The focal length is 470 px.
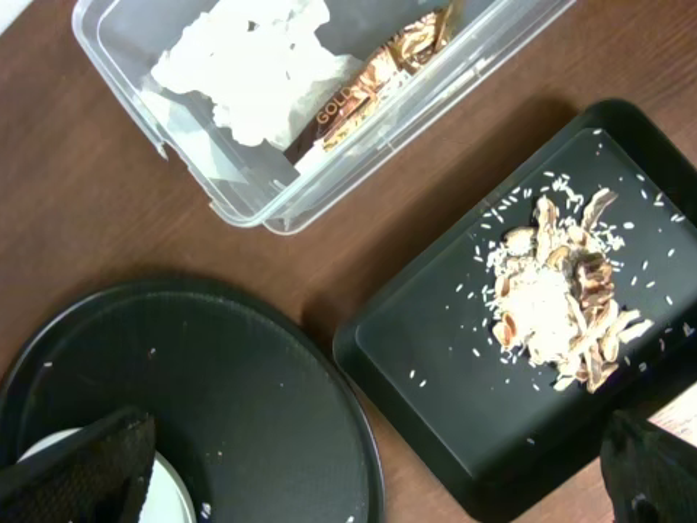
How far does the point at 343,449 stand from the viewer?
38.7 cm

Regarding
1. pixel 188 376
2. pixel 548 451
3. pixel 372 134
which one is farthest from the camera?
pixel 188 376

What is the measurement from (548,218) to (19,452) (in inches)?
20.11

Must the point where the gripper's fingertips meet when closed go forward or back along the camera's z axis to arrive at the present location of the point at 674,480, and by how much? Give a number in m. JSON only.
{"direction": "back", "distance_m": 0.025}

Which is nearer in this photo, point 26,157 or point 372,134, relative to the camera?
point 372,134

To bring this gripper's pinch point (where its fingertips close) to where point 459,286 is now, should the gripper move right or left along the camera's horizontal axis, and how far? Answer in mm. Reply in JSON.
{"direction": "right", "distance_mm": 82}

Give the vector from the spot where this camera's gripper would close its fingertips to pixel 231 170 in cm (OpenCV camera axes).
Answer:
(-8.7, -9.8, 24.2)

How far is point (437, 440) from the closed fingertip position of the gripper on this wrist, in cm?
30.5

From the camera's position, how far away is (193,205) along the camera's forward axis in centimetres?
41.1

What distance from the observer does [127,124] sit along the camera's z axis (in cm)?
42.1

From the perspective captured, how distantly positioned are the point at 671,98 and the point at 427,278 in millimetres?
223

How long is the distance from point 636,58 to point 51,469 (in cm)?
40.9

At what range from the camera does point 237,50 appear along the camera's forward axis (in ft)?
1.133

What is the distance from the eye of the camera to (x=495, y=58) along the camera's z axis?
350 mm

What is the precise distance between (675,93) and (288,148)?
0.945 ft

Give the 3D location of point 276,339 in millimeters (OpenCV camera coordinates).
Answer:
(-59, 64, 395)

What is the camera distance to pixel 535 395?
13.97 inches

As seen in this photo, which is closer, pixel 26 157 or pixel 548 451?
pixel 548 451

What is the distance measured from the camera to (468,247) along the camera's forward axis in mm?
361

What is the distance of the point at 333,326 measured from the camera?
389 mm

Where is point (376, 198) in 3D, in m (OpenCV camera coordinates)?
(0.023, -0.051, 0.378)

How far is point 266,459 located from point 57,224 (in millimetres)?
282

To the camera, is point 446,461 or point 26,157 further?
point 26,157

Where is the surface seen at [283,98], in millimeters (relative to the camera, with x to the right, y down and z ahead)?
(-48, -122, 355)

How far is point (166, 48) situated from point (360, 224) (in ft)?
0.646

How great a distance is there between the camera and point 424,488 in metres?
0.378

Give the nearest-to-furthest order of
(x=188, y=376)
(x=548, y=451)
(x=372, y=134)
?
(x=372, y=134), (x=548, y=451), (x=188, y=376)
